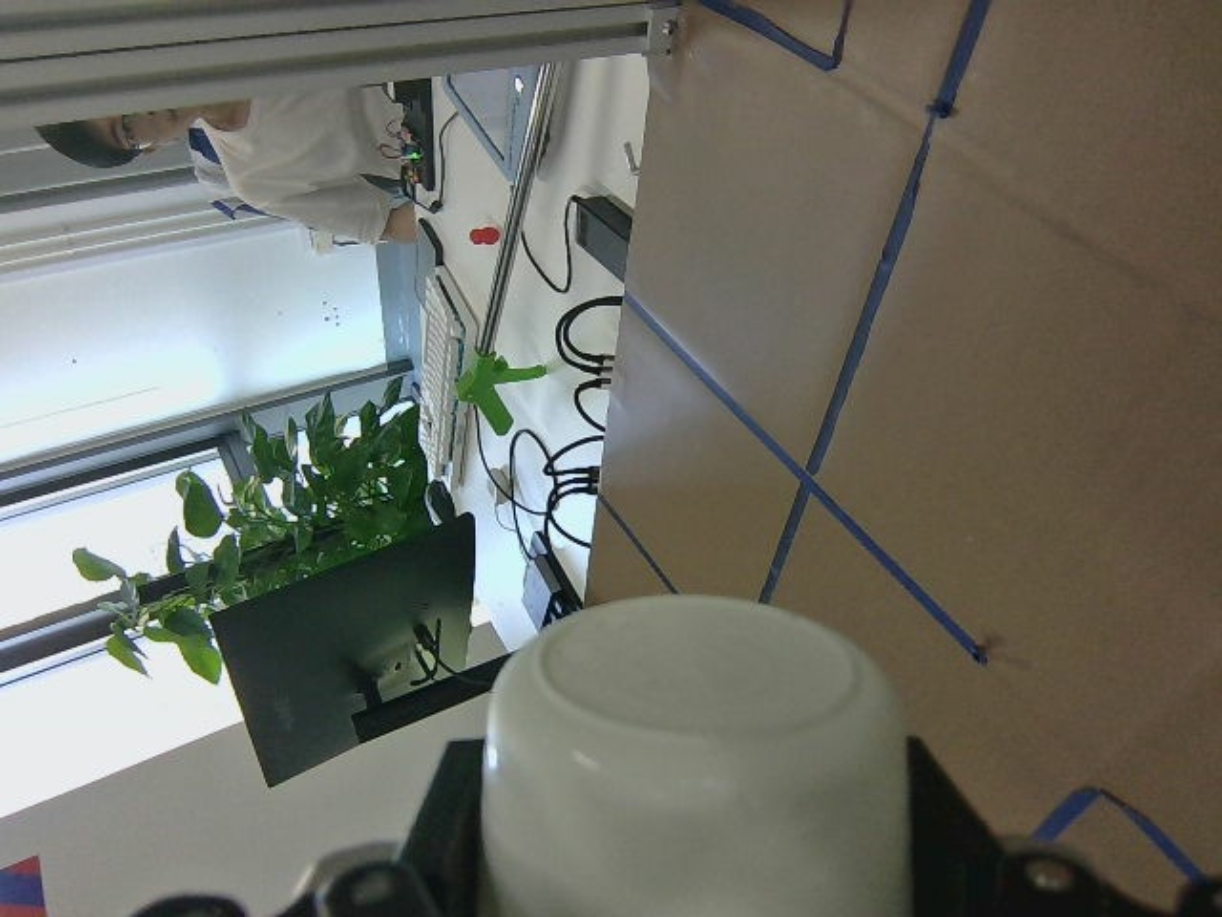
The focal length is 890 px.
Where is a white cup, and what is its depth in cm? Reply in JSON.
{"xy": [694, 753], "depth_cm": 10.4}
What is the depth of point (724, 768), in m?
0.10
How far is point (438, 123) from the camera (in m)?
1.17
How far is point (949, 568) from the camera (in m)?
0.51
